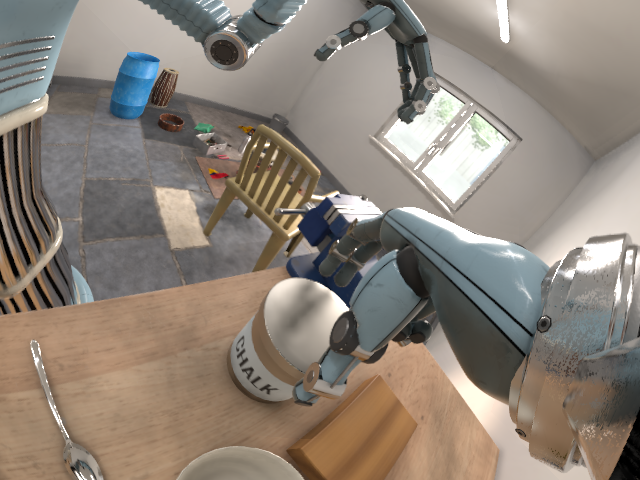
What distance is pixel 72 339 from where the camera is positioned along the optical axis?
13.7 centimetres

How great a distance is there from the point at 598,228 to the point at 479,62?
252.2cm

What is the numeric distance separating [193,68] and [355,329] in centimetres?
356.0

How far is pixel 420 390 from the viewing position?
0.36 metres

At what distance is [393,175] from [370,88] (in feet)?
4.29

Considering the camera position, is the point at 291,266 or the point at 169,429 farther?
the point at 291,266

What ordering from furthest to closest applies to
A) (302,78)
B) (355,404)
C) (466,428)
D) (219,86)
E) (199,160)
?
(302,78)
(219,86)
(199,160)
(466,428)
(355,404)

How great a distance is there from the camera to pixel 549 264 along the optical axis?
1.05 metres

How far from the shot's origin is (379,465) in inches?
7.61

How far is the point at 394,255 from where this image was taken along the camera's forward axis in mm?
108

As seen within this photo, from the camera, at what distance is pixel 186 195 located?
162.0 cm

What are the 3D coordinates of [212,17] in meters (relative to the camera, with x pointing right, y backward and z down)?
(-0.181, -0.282, -0.375)

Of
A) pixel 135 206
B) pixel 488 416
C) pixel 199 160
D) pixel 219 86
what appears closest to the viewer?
pixel 488 416

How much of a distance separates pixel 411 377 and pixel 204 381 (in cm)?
33.3

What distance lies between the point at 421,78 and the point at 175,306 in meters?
0.39

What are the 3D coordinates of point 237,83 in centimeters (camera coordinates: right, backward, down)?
(-116.3, -296.8, -220.5)

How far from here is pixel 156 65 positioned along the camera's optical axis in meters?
1.56

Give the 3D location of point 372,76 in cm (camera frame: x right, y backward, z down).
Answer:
(73.1, -296.8, -227.6)

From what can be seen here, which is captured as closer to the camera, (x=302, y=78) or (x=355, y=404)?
(x=355, y=404)

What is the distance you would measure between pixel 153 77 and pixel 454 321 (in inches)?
105.41

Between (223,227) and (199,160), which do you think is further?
(199,160)

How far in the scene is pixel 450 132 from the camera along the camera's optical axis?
2.52 meters

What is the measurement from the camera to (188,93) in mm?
2642
